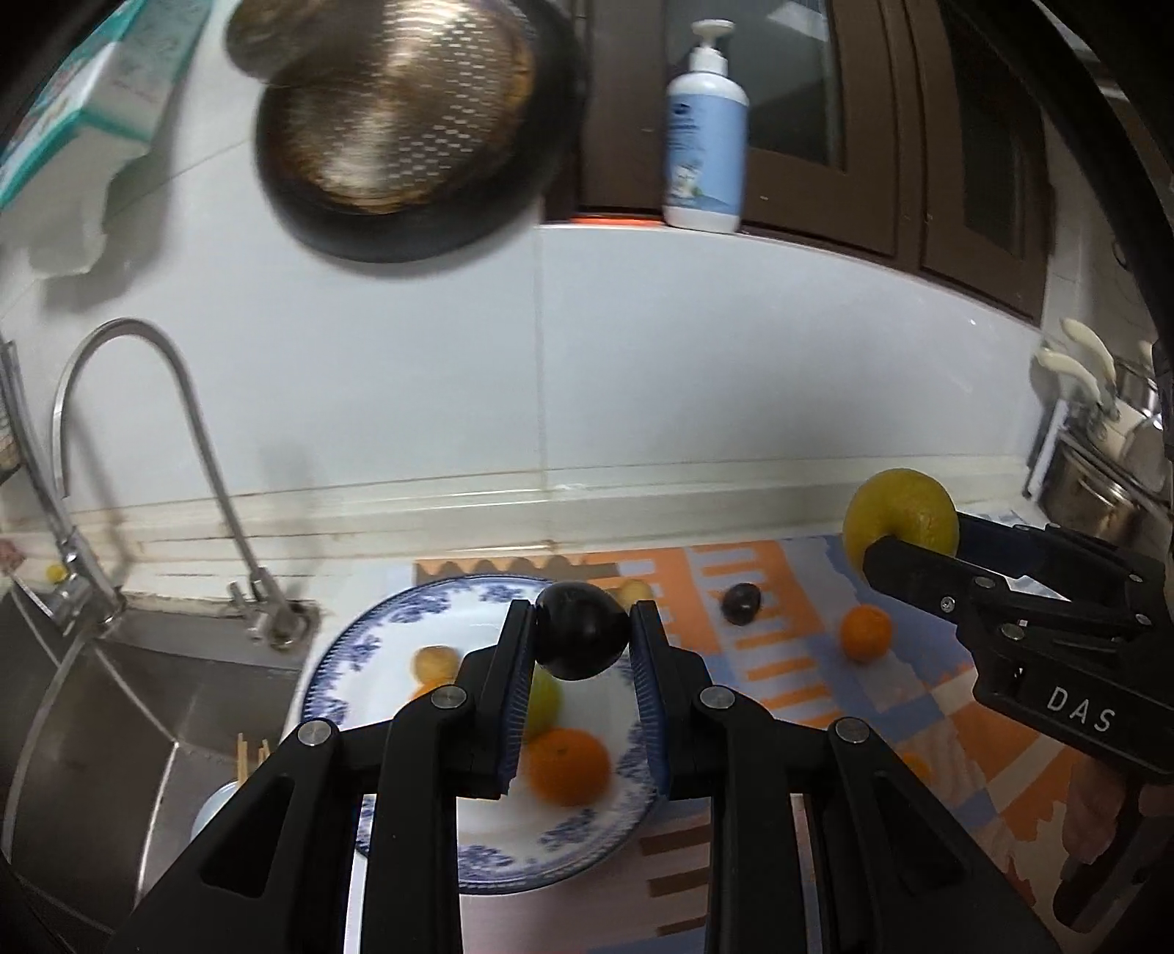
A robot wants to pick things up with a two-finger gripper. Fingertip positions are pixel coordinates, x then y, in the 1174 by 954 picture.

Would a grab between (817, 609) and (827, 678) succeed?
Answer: No

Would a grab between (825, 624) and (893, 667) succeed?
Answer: Yes

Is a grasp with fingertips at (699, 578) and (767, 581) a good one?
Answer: No

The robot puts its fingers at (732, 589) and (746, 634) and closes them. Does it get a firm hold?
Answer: Yes

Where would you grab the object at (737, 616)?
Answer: [[702, 611], [775, 614]]

